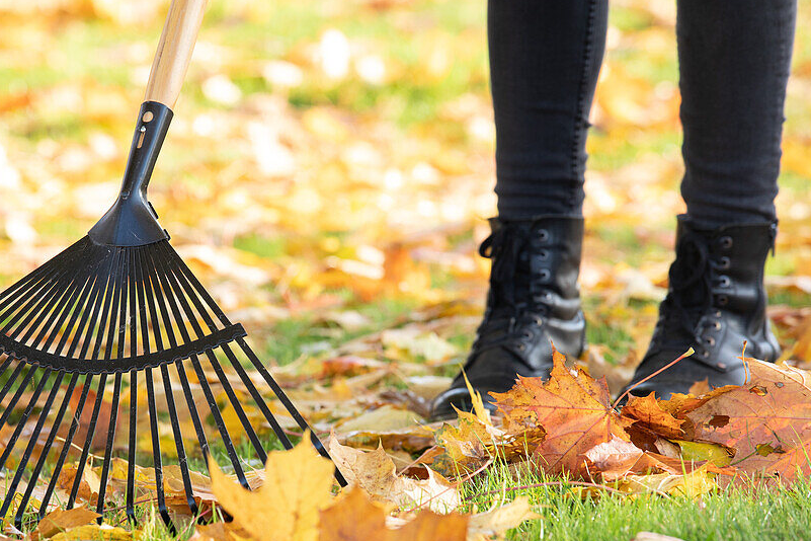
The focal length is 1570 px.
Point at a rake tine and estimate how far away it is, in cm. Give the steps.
Pixel: (152, 403)
Opposite edges: (141, 269), (170, 529)
Size in pixels = √((170 - 141)² + (529 - 269)²) = 262 px
Actual size ≈ 20.3 cm
Depth = focal length × actual size / size in pixels = 1570 × 20.3 / 262 = 121.6 cm
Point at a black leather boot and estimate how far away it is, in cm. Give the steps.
Pixel: (521, 309)
Opposite edges: (453, 416), (564, 218)
Size in pixels = √((564 - 453)² + (416 - 218)²) = 227 px
Actual size ≈ 20.8 cm
Depth = focal length × actual size / size in pixels = 1570 × 20.8 / 227 = 143.9 cm
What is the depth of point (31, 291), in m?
1.275
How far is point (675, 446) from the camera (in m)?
1.227
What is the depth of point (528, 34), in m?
1.404
